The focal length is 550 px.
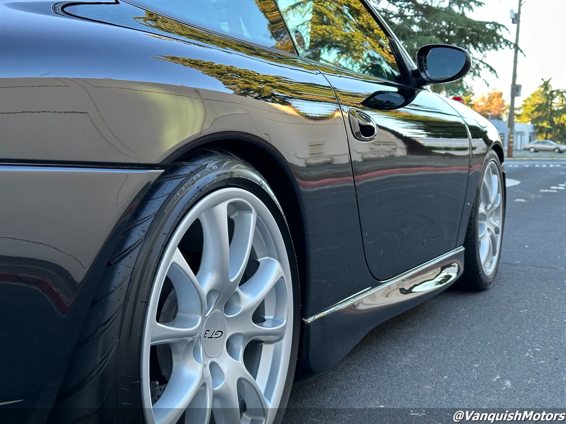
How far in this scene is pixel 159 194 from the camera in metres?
1.15

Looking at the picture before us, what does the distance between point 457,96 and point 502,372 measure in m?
3.37

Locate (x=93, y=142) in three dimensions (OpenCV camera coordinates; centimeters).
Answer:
(-36, -13, 104)

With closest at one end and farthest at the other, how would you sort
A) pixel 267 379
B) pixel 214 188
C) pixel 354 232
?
pixel 214 188 < pixel 267 379 < pixel 354 232

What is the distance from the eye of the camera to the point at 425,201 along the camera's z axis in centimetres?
236

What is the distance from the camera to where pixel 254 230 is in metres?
1.43

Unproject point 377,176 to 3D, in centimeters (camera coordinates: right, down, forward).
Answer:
(33, -13, 194)

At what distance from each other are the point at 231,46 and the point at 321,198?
0.51 m

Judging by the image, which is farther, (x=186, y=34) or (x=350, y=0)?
(x=350, y=0)

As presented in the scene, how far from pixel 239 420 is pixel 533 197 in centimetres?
918

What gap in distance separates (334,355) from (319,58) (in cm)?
110

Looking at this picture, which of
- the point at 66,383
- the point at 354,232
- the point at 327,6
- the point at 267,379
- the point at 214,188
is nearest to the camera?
the point at 66,383

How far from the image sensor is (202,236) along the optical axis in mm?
1427

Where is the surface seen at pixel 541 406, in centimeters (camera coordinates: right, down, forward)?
(91, 69, 194)

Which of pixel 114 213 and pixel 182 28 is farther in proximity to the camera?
pixel 182 28

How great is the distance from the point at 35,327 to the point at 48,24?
0.58m

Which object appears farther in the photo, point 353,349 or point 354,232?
point 353,349

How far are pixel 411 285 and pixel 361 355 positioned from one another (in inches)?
15.0

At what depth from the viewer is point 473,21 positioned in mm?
16766

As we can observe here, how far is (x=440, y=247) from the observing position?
8.73ft

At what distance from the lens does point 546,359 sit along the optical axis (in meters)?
2.37

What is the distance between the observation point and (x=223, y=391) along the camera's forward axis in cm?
137

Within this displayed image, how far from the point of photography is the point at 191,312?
127 centimetres
